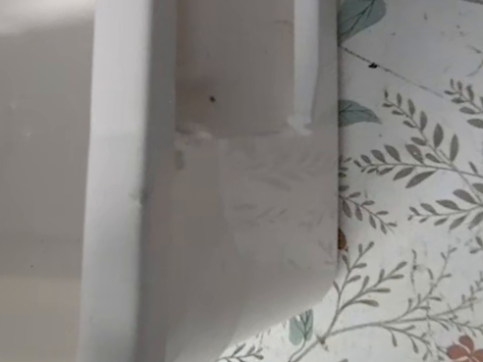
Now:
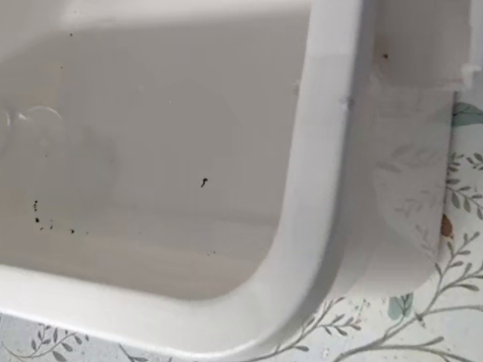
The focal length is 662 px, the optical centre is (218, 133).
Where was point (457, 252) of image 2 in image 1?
[354, 266]
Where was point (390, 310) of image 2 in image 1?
[291, 335]
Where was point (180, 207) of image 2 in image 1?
[65, 241]
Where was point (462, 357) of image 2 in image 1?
out of view
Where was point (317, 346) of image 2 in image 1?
out of view
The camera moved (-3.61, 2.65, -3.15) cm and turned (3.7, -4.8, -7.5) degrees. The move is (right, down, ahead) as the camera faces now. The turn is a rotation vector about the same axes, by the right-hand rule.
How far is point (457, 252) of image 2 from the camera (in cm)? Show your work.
In image 1: (354, 266)
Lens distortion: small, but non-square pixels can throw off triangulation
Depth by eye: about 28.9 cm
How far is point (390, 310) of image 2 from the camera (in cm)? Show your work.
In image 1: (291, 335)
Lens distortion: small, but non-square pixels can throw off triangulation
Depth by eye: about 30.0 cm
